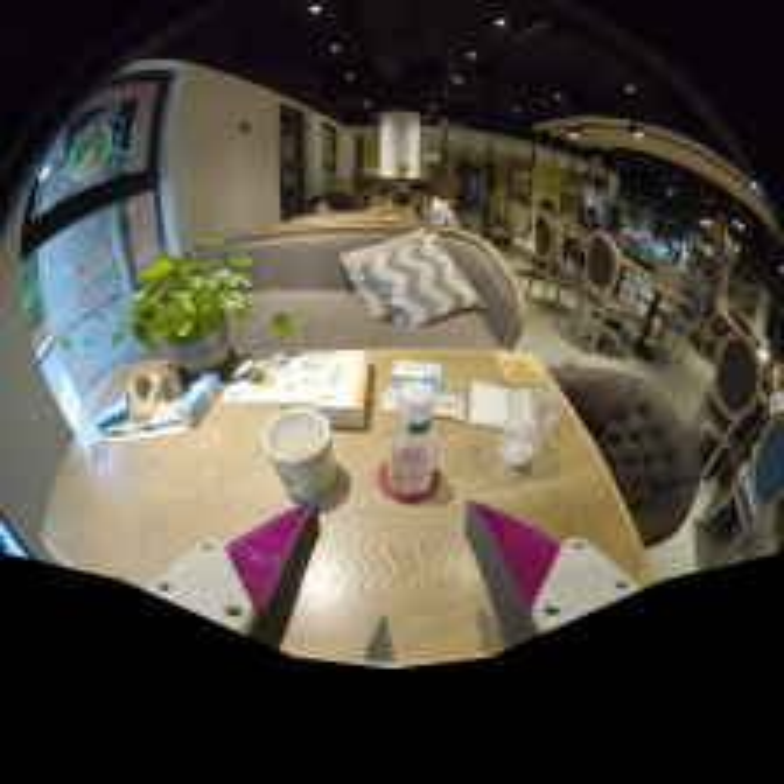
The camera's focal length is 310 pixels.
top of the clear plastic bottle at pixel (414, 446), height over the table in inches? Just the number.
6.5
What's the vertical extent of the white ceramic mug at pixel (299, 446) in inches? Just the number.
3.8
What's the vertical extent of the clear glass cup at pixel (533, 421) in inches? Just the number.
4.1
